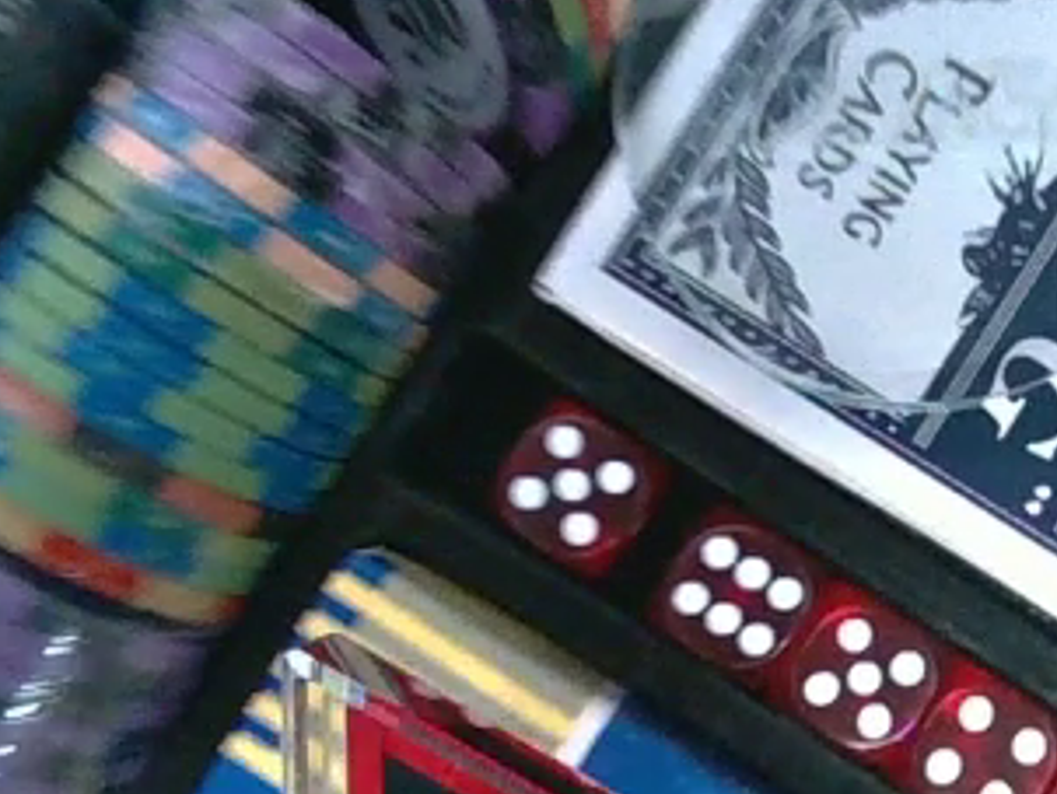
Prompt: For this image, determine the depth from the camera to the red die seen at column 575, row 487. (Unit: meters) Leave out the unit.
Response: 0.152

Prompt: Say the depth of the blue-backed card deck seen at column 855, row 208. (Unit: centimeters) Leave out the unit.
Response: 14.1

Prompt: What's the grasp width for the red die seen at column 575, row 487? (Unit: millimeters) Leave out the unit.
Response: 17

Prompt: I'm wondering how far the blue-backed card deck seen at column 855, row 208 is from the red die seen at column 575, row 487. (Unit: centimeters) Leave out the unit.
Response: 4.3

